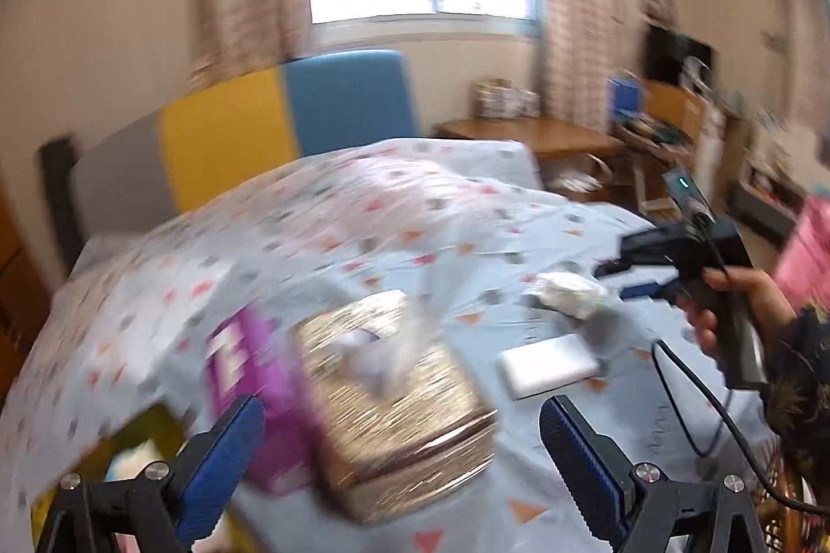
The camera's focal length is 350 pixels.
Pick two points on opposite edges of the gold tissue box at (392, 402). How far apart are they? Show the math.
Real size ~ 10.6 cm
Edge pixels: (322, 427), (465, 376)
Size in pixels = sqrt((465 - 322)**2 + (427 - 376)**2) = 152 px
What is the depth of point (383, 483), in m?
0.200
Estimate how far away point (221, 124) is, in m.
0.805
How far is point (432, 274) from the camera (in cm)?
49.8
